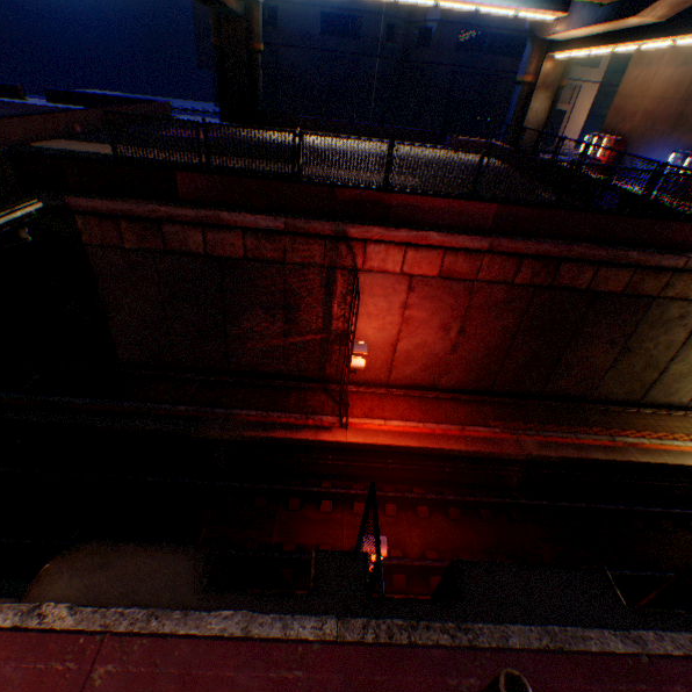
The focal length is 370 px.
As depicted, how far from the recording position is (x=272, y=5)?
32.2m

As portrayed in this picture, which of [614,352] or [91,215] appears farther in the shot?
[614,352]

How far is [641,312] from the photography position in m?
12.6

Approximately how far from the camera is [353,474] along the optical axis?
41.6 feet

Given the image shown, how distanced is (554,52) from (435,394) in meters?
25.6

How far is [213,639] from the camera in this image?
6.57 feet

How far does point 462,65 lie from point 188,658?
147 feet

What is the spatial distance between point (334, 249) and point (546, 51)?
26.5 meters

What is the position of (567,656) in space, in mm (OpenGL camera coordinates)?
(1241, -1745, -2129)

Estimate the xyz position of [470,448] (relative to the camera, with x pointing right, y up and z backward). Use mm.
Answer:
(4169, -3439, -12554)

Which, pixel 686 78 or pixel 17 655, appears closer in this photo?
pixel 17 655

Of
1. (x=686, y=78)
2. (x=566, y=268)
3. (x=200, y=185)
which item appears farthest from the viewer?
(x=686, y=78)

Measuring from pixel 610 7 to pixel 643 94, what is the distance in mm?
8519

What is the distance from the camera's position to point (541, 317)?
1269 centimetres

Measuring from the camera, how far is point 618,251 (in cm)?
1116

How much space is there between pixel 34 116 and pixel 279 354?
14806 mm

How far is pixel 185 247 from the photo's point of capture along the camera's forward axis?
11091mm

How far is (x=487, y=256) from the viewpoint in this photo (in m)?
11.4

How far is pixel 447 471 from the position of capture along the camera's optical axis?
12869mm

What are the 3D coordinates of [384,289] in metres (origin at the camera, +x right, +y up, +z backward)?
(1.25, 1.82, -12.03)

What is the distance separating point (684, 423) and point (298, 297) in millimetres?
15669

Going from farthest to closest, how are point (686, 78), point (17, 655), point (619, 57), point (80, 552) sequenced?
1. point (619, 57)
2. point (686, 78)
3. point (80, 552)
4. point (17, 655)

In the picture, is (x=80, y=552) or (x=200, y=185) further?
(x=200, y=185)
